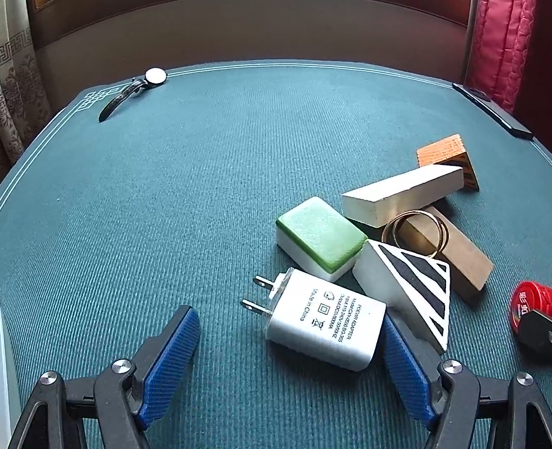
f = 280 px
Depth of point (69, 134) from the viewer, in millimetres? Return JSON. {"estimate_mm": 256}
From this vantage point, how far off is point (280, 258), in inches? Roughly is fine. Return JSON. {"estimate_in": 6}
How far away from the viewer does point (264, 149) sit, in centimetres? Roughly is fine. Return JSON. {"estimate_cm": 21}
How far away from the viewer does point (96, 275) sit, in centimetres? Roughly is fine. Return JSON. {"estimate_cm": 14}
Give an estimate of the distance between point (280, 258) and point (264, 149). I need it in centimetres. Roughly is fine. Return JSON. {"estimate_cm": 10}
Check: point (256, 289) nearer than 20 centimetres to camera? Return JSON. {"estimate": true}
